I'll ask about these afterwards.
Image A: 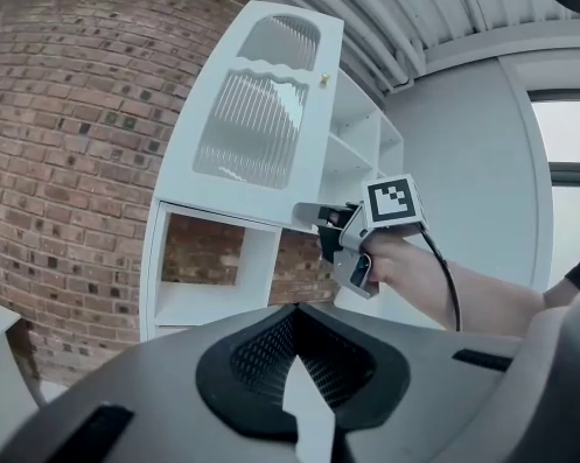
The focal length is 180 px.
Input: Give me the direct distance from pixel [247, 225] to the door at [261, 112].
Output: 10.7 inches
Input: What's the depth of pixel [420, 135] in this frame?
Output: 41.9 inches
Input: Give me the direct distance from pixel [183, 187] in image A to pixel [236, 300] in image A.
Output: 14.4 inches
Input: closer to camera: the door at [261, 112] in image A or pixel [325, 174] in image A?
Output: the door at [261, 112] in image A
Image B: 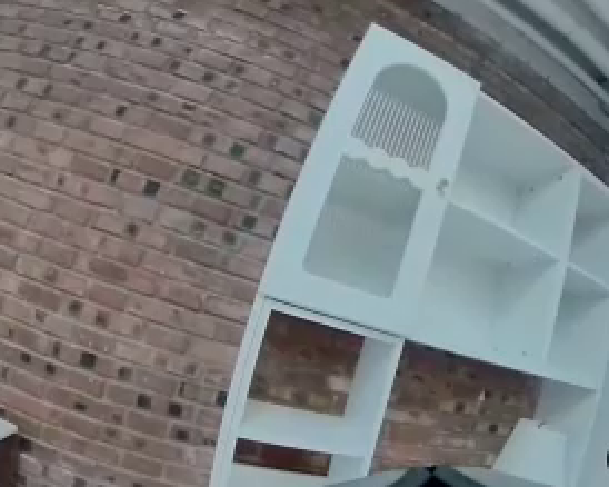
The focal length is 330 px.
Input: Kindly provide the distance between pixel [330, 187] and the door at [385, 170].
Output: 4.6 inches
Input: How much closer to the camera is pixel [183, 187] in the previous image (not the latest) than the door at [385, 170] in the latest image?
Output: 14.3 inches
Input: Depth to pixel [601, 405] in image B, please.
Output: 33.5 inches
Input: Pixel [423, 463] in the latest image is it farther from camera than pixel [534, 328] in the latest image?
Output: yes
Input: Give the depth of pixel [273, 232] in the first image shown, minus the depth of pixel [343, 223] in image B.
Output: -7.6 inches
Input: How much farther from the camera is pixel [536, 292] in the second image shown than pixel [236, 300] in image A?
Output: 9.6 inches
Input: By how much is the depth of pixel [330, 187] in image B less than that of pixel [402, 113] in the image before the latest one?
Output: 20.8 inches
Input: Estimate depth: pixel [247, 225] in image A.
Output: 16.6 inches
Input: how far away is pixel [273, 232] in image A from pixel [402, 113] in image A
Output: 63.3 inches
